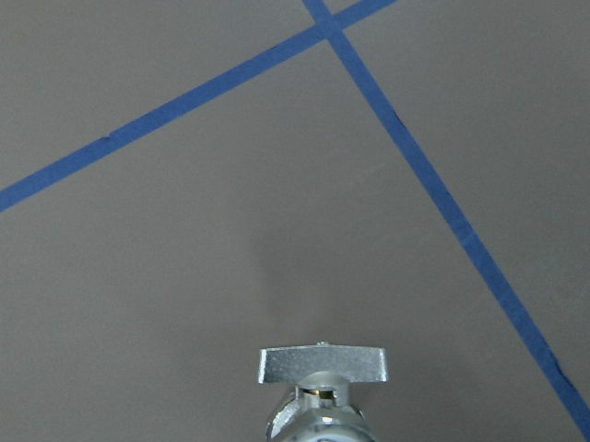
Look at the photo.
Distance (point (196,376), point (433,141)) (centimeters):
17.6
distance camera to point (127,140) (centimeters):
22.9
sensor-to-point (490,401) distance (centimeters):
22.0
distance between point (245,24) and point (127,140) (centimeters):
9.2
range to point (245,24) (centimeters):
24.0
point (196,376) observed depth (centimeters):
21.5
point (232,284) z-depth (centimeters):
22.1
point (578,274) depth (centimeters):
23.0
